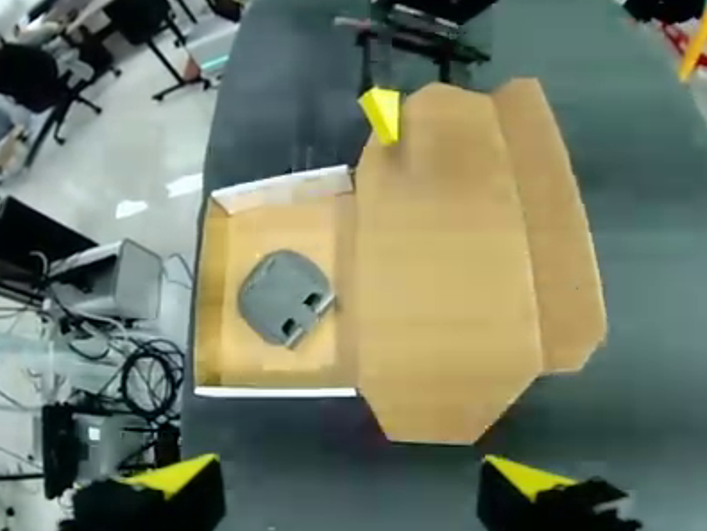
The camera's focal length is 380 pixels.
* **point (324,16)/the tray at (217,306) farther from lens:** Point (324,16).
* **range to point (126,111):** 183.5 cm.
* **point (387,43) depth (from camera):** 24.6 cm.
